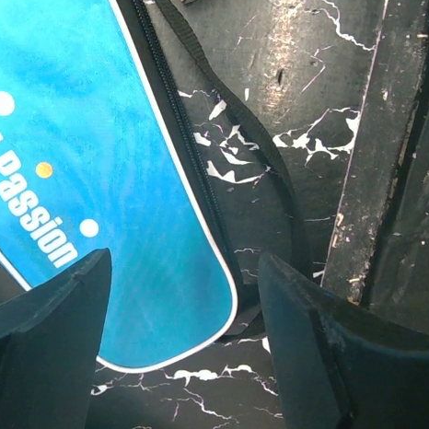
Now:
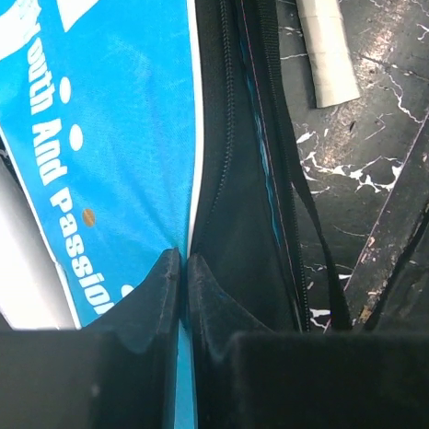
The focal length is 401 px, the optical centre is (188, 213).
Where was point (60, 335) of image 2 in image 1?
on the gripper
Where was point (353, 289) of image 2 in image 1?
[329, 281]
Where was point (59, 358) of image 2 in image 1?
on the gripper
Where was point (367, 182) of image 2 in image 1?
[318, 149]
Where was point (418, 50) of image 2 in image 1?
out of view
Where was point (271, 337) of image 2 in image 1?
on the gripper
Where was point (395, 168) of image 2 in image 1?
[350, 121]
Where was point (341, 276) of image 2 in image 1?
[315, 274]
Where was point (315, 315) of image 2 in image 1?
hidden
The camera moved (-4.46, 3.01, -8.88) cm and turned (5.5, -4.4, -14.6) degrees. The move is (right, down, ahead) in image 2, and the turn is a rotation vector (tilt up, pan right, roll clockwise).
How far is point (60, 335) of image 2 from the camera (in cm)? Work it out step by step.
Match in image 1: it moves with the camera, so can't triangulate
Depth by eye ≈ 3.3 cm
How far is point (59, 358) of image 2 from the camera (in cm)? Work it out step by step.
Match in image 1: it moves with the camera, so can't triangulate
Depth by eye ≈ 3.3 cm
